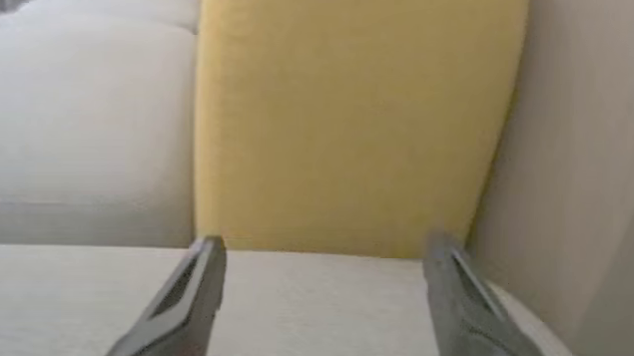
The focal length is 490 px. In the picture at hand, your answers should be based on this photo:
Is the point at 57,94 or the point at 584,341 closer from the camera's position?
the point at 584,341

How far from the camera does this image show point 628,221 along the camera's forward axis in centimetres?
37.8

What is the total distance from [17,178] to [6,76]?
0.313 m

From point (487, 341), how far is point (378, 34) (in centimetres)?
38.6

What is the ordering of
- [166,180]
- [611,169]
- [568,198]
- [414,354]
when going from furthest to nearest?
[166,180] → [568,198] → [611,169] → [414,354]

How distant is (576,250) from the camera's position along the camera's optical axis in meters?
0.427

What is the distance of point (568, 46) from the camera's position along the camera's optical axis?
44.9 cm

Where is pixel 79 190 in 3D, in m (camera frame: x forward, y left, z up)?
(0.526, 0.255, -0.014)

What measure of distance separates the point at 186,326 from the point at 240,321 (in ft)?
0.796

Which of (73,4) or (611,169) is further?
(73,4)

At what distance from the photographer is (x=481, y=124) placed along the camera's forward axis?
49.1cm

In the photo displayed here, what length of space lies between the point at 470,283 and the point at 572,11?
44.0 centimetres

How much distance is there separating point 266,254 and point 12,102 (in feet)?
1.515

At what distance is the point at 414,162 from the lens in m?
0.491

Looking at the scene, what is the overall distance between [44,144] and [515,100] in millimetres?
528

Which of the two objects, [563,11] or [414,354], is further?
[563,11]

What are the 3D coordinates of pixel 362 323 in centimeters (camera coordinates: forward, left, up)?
(33.2, -3.2, -10.0)

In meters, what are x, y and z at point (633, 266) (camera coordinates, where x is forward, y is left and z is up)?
(0.388, -0.255, -0.072)

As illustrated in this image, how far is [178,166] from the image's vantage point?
64.4cm

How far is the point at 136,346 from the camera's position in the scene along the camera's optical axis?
0.252 ft

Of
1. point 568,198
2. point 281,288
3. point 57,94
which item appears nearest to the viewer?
point 281,288

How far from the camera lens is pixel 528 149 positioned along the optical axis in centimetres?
49.5

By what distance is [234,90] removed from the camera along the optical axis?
45.0 cm
